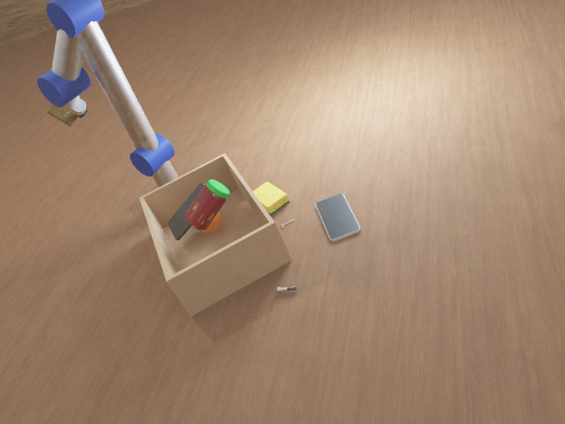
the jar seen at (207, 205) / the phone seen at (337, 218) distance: 0.31 meters
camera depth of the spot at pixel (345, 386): 0.89 meters
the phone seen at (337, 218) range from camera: 1.22 meters
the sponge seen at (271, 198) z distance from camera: 1.33 meters
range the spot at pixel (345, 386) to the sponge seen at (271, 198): 0.57 meters
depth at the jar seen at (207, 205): 1.22 meters
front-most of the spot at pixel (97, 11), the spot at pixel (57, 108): The spot at pixel (97, 11)
